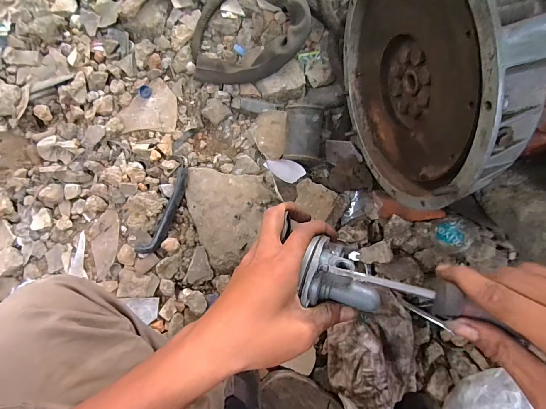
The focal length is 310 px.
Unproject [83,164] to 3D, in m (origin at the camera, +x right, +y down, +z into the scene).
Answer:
(-0.443, -0.095, 0.687)

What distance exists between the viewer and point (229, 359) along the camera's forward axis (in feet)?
0.71

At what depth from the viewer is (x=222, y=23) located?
2.290ft

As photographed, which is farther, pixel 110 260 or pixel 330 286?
pixel 110 260

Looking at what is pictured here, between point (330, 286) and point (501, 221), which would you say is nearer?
point (330, 286)

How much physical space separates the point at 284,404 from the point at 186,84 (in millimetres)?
683

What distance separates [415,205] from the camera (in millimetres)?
463

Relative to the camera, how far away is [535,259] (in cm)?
47.7

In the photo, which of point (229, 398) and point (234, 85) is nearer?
point (229, 398)

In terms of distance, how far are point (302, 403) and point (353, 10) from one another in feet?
2.18

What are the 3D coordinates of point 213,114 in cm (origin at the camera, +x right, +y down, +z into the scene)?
(-13.7, -20.5, 68.2)

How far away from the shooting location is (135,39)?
0.72m

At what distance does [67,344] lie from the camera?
26.1 centimetres

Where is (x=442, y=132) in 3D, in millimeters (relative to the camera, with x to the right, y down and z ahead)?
(209, -91, 391)

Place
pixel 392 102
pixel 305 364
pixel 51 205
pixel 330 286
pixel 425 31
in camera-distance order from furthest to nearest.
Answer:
pixel 51 205 → pixel 305 364 → pixel 392 102 → pixel 425 31 → pixel 330 286

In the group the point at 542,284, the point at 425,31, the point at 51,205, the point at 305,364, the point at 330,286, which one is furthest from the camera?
the point at 51,205

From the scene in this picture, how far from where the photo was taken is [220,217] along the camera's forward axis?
0.65 m

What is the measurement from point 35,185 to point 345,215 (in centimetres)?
69.4

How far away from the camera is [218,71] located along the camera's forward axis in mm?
663

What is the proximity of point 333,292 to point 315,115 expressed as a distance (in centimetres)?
43.4

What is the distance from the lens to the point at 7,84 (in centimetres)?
69.1

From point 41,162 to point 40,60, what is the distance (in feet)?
0.84

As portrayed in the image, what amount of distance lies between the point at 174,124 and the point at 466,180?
23.07 inches
